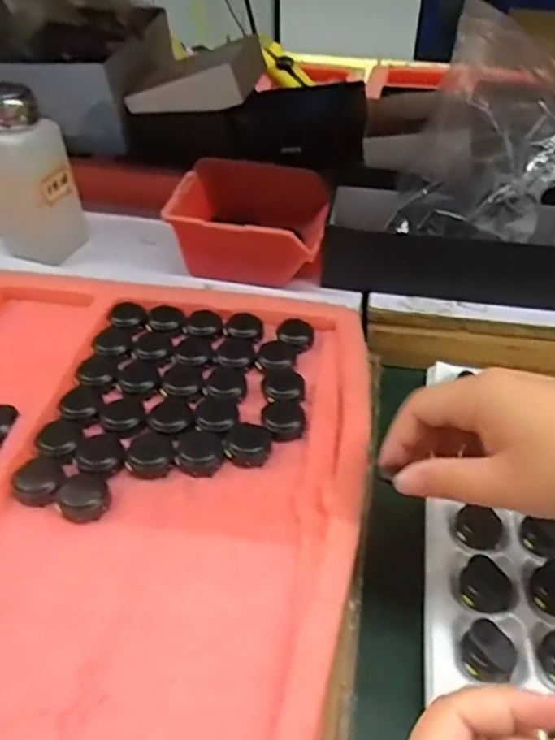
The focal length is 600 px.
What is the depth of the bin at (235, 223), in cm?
51.9
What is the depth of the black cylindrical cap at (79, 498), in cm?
35.3
